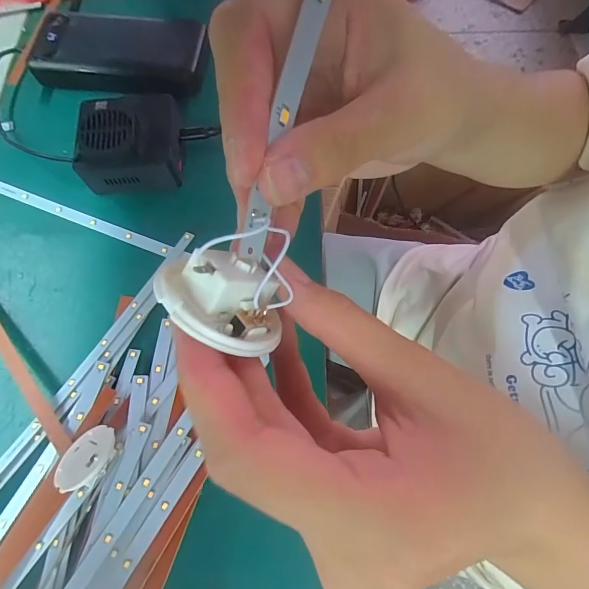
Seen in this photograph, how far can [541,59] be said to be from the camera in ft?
4.226

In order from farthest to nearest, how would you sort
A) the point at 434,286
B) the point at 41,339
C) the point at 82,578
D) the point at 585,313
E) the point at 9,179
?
1. the point at 434,286
2. the point at 9,179
3. the point at 41,339
4. the point at 585,313
5. the point at 82,578

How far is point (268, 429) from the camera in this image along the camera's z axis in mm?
87

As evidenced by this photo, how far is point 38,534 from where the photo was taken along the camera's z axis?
226 mm

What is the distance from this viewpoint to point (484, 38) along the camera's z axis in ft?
4.430

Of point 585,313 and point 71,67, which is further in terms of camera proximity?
point 71,67

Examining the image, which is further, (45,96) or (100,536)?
(45,96)

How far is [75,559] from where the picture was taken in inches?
8.36

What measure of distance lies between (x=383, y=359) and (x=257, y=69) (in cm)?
8.4

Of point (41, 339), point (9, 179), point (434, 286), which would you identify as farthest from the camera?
point (434, 286)

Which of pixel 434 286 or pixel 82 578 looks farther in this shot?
pixel 434 286

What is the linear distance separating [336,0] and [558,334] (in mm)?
278

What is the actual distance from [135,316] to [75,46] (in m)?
0.252

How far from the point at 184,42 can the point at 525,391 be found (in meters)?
0.406

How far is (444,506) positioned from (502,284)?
291 millimetres

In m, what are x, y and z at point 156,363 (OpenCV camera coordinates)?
(-0.097, 0.049, 0.268)

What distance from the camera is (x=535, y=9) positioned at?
1.331 metres

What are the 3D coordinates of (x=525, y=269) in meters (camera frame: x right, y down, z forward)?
(0.198, -0.021, 0.321)

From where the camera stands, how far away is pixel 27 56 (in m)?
0.347

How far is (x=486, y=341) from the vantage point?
0.308 metres

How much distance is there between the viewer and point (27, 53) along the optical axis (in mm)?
350

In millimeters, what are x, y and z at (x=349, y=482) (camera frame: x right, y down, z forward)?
(12, 40, 80)
